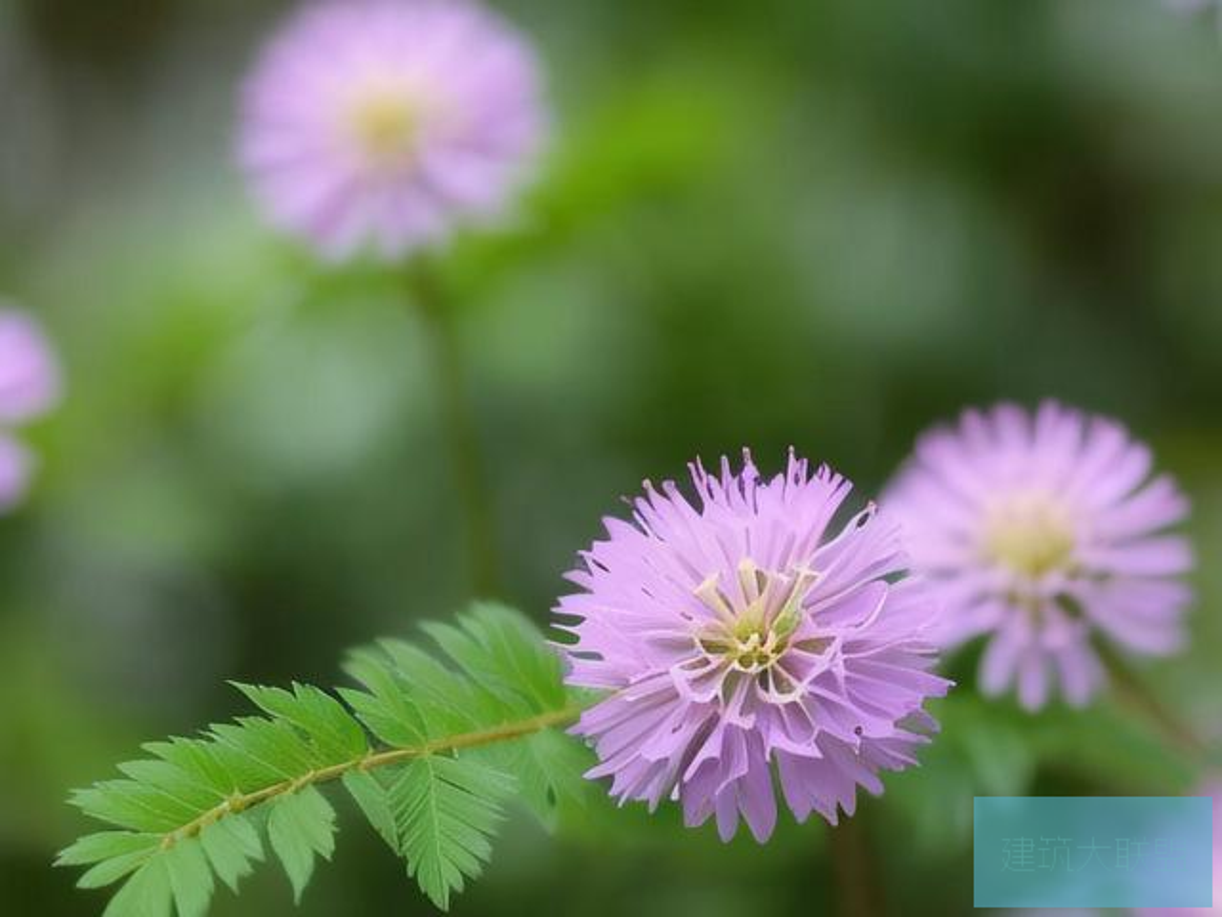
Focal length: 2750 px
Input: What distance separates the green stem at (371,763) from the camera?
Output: Maybe 21.7 centimetres.
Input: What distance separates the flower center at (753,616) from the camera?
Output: Maybe 21.3 centimetres.
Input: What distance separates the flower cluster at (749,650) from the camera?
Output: Maybe 21.0 centimetres.
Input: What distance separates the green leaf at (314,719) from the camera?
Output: Maybe 21.4 centimetres.
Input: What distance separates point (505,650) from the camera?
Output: Maybe 22.9 centimetres.
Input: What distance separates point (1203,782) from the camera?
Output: Maybe 27.2 centimetres.
